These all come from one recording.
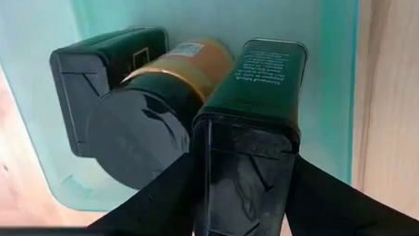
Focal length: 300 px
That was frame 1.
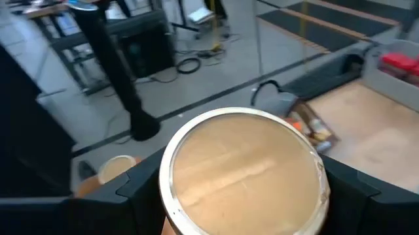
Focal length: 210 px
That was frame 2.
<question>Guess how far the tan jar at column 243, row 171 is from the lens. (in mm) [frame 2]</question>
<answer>88 millimeters, roughly.</answer>
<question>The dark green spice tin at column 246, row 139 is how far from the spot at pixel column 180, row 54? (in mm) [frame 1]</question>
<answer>Roughly 80 millimeters.</answer>
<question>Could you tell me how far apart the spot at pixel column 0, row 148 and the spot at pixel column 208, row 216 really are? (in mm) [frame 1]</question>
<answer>They're about 272 millimeters apart.</answer>
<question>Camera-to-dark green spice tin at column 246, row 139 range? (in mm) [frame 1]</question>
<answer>83 millimeters, roughly.</answer>
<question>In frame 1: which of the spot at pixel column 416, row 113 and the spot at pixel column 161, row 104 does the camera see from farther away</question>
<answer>The spot at pixel column 416, row 113 is deeper.</answer>
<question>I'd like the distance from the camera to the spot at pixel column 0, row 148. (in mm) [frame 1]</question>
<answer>Around 284 millimeters.</answer>
